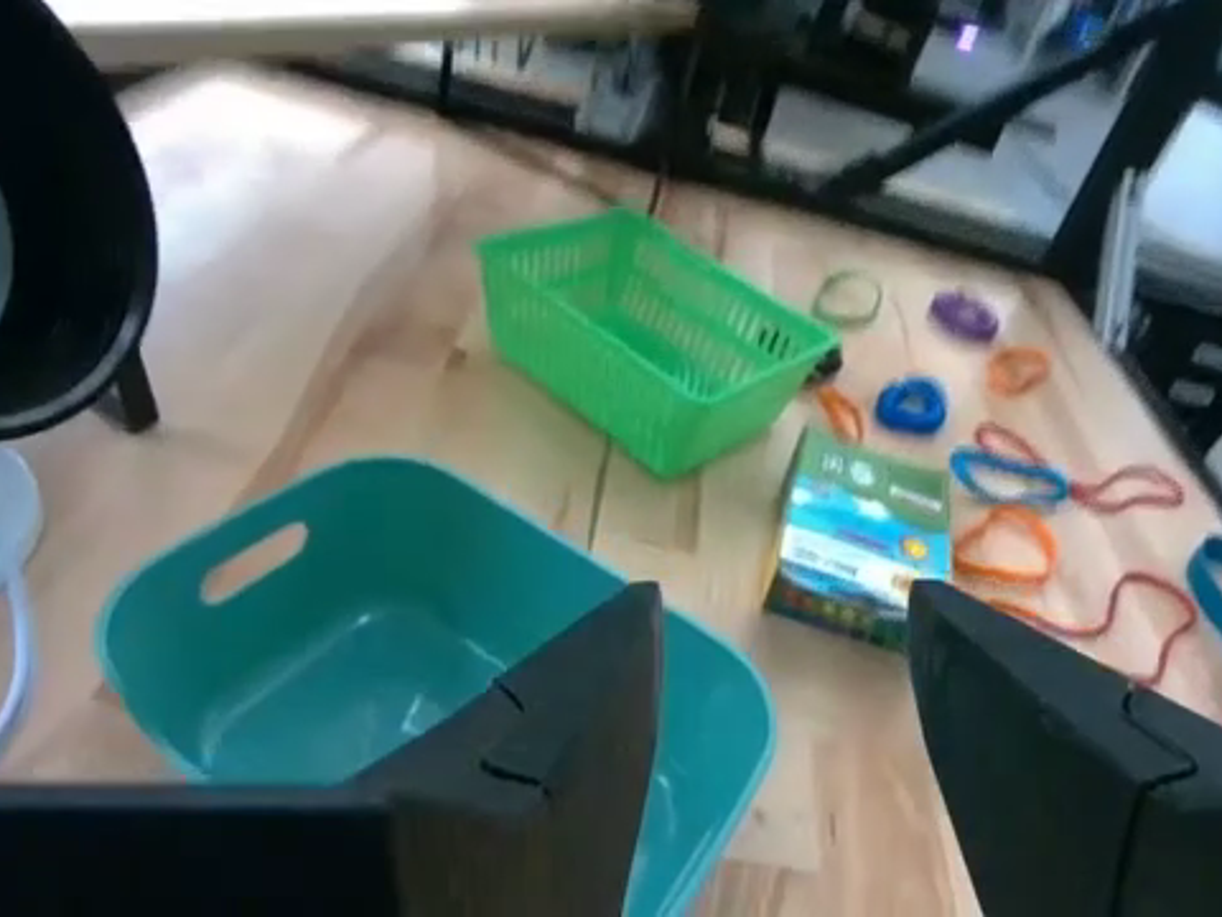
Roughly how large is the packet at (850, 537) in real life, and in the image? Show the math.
True size ≈ 7.2 cm
Edge pixels: (782, 516), (950, 568)
Apparent size = √((950 − 782)² + (568 − 516)²) = 176 px
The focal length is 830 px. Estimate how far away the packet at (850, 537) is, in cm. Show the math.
Depth = focal length × true size / apparent size = 830 × 7.2 / 176 = 34.0 cm
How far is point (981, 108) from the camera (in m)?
0.648
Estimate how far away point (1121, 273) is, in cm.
66.7
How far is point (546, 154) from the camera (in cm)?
65.4
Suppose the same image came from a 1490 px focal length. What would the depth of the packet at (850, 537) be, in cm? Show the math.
Depth = focal length × true size / apparent size = 1490 × 7.2 / 176 = 61.0 cm
